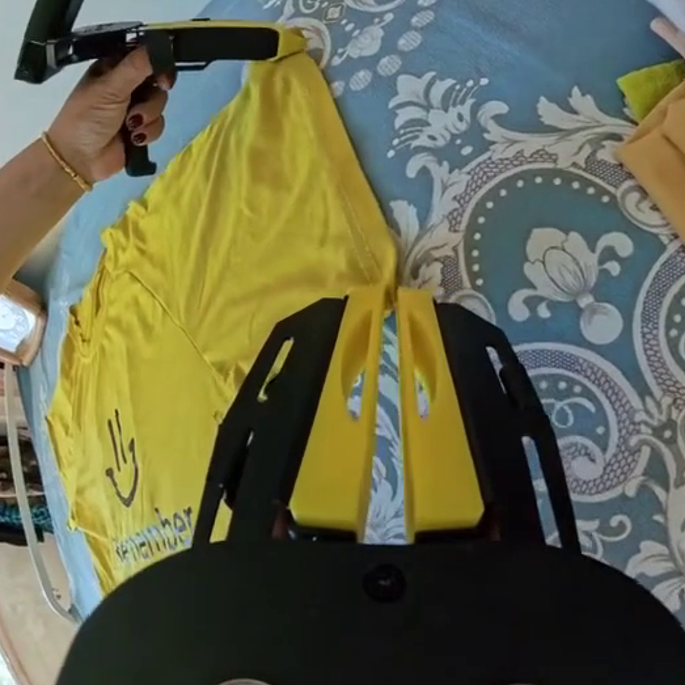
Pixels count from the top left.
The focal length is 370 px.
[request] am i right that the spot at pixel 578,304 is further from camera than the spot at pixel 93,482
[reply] no
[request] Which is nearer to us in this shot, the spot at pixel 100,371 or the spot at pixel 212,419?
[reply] the spot at pixel 212,419
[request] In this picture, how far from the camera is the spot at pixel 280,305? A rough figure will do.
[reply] about 0.23 m
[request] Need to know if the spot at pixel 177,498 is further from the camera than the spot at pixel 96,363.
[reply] no
